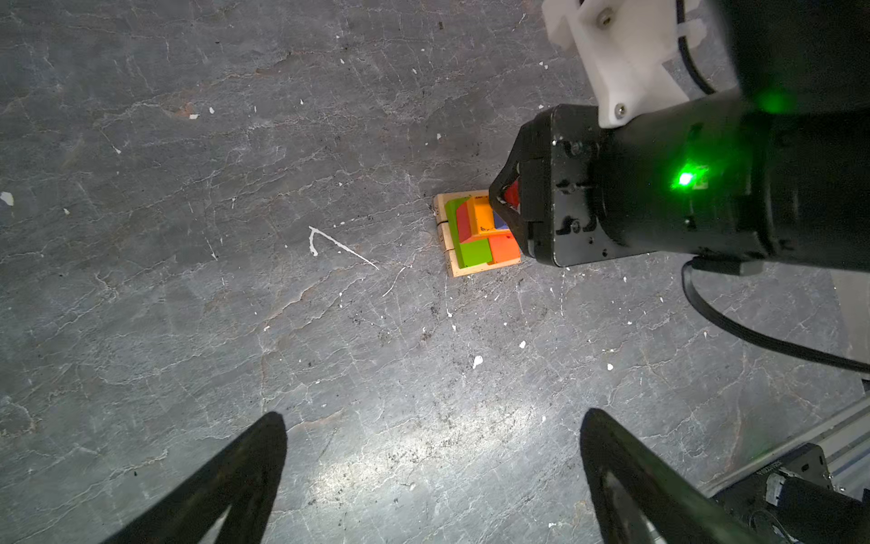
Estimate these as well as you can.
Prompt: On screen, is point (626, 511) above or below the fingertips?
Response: Below

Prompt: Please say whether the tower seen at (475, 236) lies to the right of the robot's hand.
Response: Yes

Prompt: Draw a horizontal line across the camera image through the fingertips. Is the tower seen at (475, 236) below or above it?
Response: Above

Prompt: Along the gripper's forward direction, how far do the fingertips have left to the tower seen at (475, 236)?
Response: ~163mm

